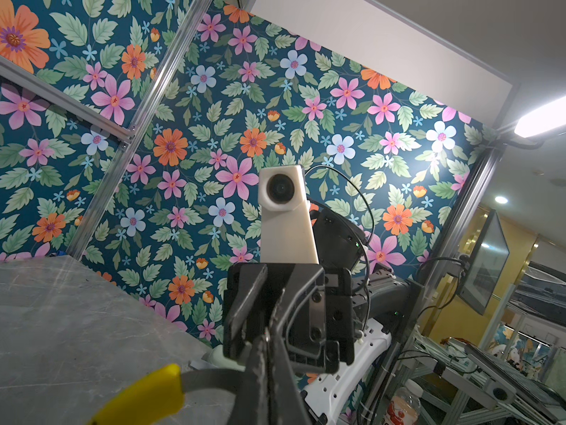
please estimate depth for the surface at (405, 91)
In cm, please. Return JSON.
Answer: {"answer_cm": 76.1}
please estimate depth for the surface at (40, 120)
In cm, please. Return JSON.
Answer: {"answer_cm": 51.3}
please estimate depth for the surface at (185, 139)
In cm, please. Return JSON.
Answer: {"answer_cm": 77.9}
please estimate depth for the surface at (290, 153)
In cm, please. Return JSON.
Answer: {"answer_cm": 76.6}
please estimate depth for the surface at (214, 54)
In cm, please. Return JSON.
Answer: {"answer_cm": 79.2}
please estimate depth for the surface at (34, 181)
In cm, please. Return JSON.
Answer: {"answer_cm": 55.4}
